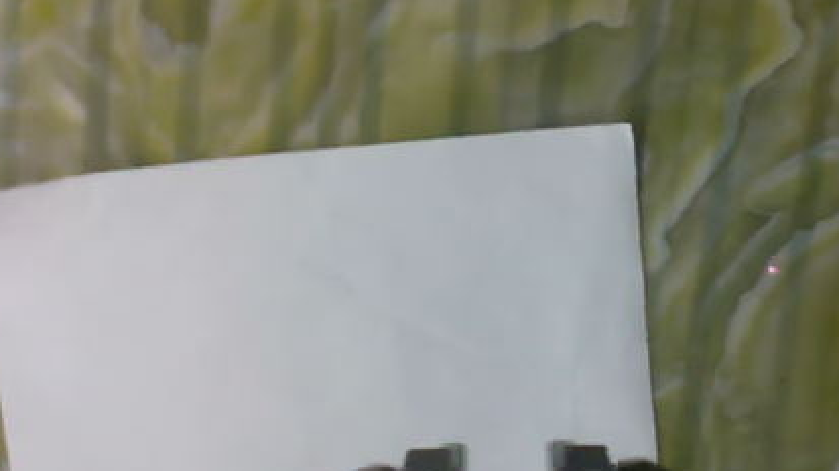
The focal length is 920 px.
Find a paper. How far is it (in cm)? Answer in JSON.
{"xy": [287, 315], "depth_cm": 41.5}
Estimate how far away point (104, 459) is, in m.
0.424
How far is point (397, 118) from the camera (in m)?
0.406
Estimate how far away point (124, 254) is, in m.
0.412
